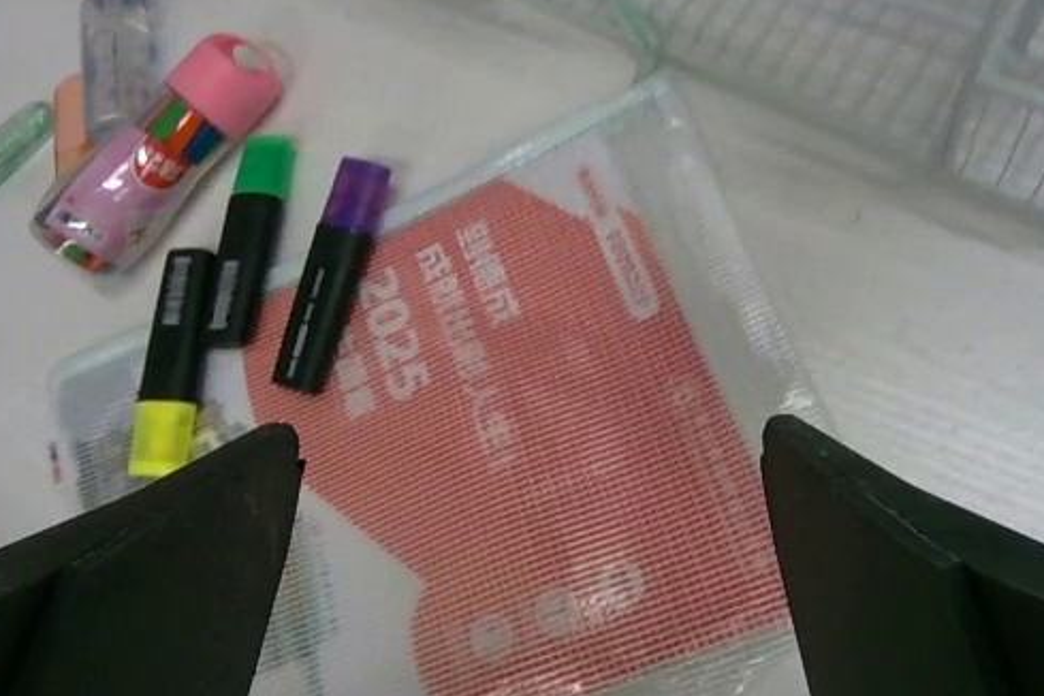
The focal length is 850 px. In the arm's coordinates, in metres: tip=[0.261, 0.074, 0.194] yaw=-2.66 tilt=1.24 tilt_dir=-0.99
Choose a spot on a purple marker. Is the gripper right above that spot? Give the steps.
Purple marker: at (344, 238)
Where the gripper would land: (682, 539)
Offset right in the picture ≈ -0.134 m
Offset up in the picture ≈ 0.130 m
Picture right, in the arm's axes = (cos(yaw), sin(yaw)) = (cos(-2.66), sin(-2.66)) = (-0.886, -0.463)
Picture up, in the arm's axes = (-sin(yaw), cos(yaw)) = (0.463, -0.886)
Move = offset right × picture right + offset up × picture up = -0.134 × (-0.886, -0.463) + 0.130 × (0.463, -0.886) = (0.179, -0.053) m
Target = tip + move = (0.261, 0.074) + (0.179, -0.053) = (0.440, 0.021) m
Length of the move = √(0.179² + (-0.053)²) = 0.187 m
Lined up (within 0.02 m)? 0.187 ≥ 0.02, so no
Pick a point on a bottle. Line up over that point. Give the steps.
Bottle: at (116, 28)
Where the gripper would land: (682, 539)
Offset right in the picture ≈ -0.275 m
Offset up in the picture ≈ 0.269 m
Picture right, in the arm's axes = (cos(yaw), sin(yaw)) = (cos(-2.66), sin(-2.66)) = (-0.886, -0.463)
Picture up, in the arm's axes = (-sin(yaw), cos(yaw)) = (0.463, -0.886)
Move = offset right × picture right + offset up × picture up = -0.275 × (-0.886, -0.463) + 0.269 × (0.463, -0.886) = (0.368, -0.111) m
Target = tip + move = (0.261, 0.074) + (0.368, -0.111) = (0.629, -0.037) m
Length of the move = √(0.368² + (-0.111)²) = 0.384 m
Lined up before the move (within 0.02 m)? 0.384 ≥ 0.02, so no
